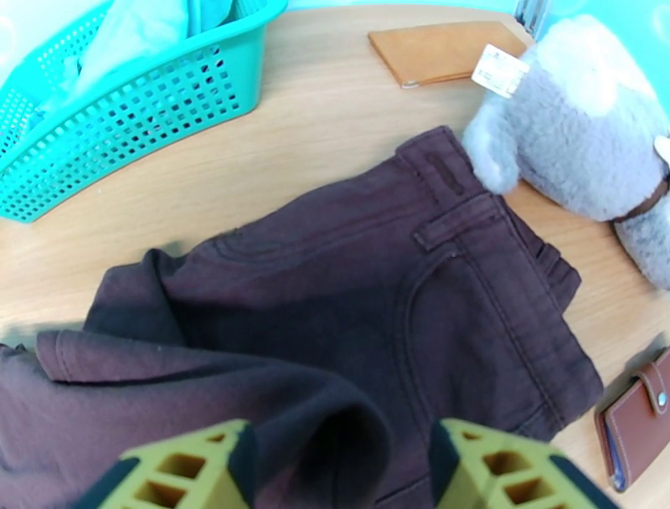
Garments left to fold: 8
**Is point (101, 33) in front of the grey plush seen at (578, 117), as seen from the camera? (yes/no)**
no

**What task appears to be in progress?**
The gripper appears to be handling or folding a dark garment.

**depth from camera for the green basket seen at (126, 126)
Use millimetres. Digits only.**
206

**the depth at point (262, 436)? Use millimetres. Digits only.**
117

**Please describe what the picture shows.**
A gripper with yellow fingers is positioned over a dark pair of trousers or shorts, with a teal basket, a grey plush toy and brown leather-like items nearby.

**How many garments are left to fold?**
8 garments.

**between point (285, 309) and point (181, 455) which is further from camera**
point (285, 309)

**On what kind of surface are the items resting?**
A light wood-grain surface.

